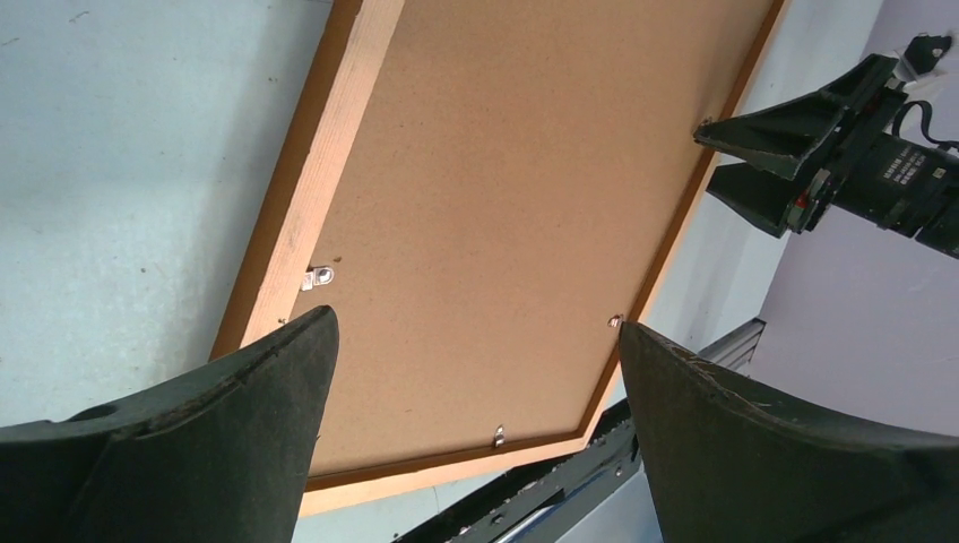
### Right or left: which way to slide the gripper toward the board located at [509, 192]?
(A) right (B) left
(A)

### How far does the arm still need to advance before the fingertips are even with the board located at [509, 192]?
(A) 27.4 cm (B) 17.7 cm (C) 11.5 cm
(C)

